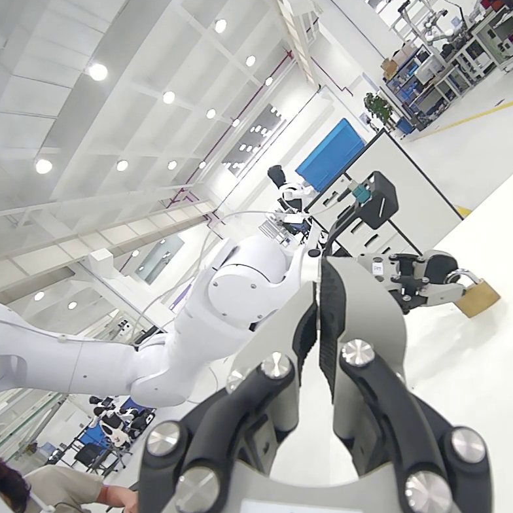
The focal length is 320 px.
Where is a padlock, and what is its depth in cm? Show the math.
Location: (479, 296)
Edge pixels: (455, 303), (481, 279)
Size in the image = √((481 - 455)² + (303 - 279)²) = 35 px
True size ≈ 4.1 cm
Depth = focal length · true size / size in the image = 320 · 4.1 / 35 = 37.5 cm
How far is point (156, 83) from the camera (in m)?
4.78
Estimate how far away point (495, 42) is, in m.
4.65
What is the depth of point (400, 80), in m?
5.87
